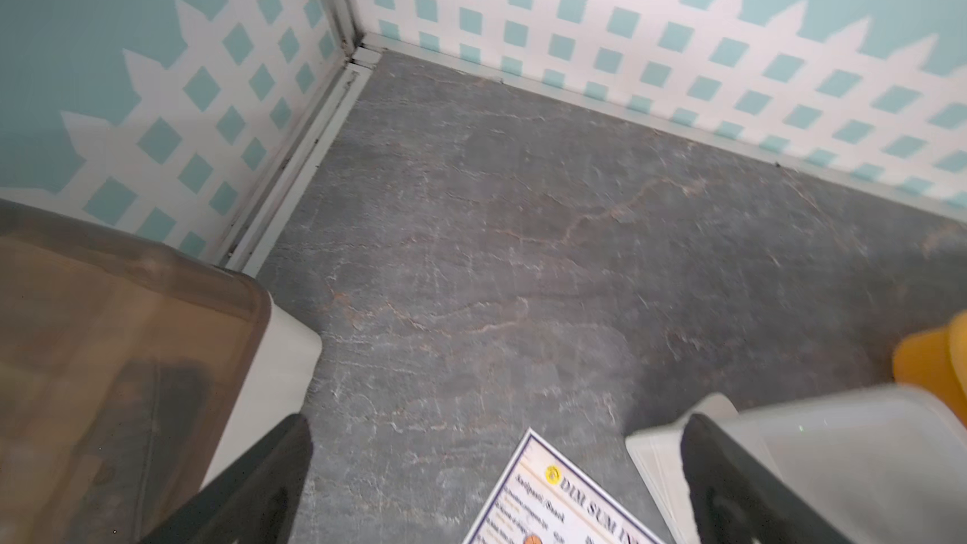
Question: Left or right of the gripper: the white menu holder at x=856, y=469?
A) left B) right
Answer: B)

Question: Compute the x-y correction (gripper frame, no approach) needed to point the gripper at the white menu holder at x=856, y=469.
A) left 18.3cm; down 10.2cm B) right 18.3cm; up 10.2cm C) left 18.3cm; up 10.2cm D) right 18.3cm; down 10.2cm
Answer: D)

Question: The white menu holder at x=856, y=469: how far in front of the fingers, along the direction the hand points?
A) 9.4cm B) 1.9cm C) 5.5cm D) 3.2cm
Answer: C)

